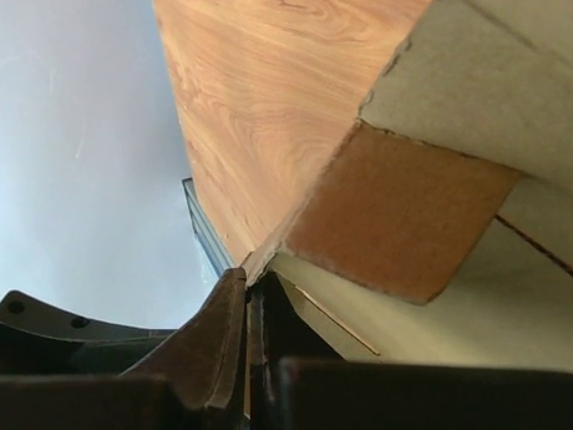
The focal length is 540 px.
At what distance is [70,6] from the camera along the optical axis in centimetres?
52.9

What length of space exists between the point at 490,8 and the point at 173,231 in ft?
2.033

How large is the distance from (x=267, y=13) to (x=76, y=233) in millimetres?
494

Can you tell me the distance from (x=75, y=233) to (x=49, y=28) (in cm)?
24.2

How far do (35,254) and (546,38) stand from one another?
25.44 inches

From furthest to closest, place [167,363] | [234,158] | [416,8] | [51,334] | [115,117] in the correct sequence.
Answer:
[115,117], [234,158], [51,334], [416,8], [167,363]

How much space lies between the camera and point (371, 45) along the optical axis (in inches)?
6.34

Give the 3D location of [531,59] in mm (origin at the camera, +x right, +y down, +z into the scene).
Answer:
(44, -28, 100)

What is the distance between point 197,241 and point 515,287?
607 mm

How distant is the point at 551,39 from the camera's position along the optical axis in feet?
0.319

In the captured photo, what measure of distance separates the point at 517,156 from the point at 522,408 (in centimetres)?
8.3

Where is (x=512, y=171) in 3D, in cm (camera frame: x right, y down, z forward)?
(4.5, -0.9, 10.9)

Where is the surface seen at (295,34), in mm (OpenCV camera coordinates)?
(3, -70, 210)

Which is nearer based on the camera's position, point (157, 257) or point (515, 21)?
point (515, 21)

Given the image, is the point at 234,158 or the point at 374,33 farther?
the point at 234,158

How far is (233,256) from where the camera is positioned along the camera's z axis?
50.0 cm

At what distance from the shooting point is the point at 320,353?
0.089 meters

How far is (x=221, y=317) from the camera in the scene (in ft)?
0.341

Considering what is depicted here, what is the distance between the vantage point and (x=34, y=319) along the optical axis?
0.245 m

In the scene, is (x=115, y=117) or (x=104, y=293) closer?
(x=115, y=117)

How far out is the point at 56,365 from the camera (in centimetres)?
23.7

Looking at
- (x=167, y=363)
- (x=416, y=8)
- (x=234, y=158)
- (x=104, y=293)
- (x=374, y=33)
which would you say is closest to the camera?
(x=167, y=363)

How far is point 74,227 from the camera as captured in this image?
2.091 ft
